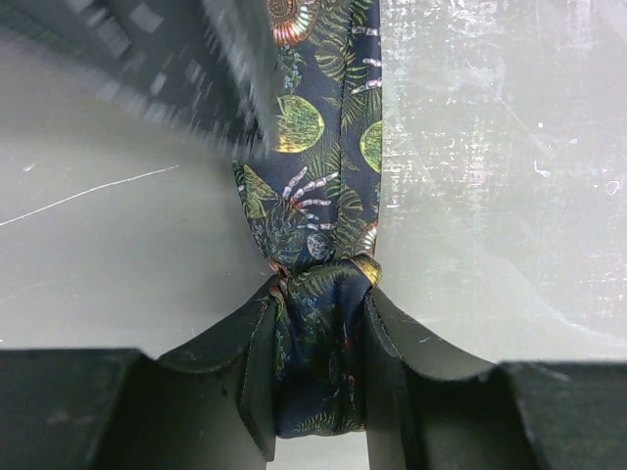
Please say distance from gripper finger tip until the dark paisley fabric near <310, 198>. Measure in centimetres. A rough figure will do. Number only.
4

